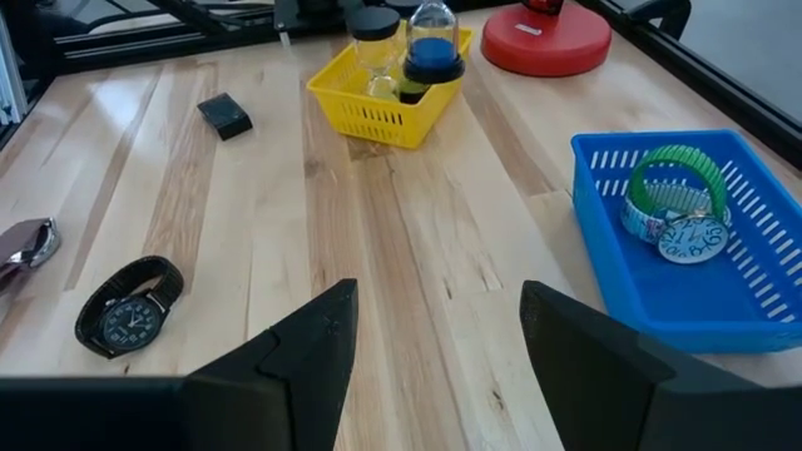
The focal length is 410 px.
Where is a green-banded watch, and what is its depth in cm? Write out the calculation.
Pixel: (674, 214)
Opposite edges: (666, 257), (693, 148)
Size in pixels = sqrt((693 - 666)^2 + (257 - 148)^2) = 112 px
True size: about 7.3 cm
Depth = focal length * true size / size in pixels = 410 * 7.3 / 112 = 26.7 cm
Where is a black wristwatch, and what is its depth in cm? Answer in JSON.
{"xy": [123, 315], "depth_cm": 25.2}
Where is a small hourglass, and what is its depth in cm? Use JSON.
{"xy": [374, 20], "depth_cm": 34.4}
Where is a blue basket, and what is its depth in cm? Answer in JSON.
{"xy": [719, 306], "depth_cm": 25.3}
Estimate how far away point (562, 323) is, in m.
0.083
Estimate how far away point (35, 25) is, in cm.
50.1
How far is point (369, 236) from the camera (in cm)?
31.7
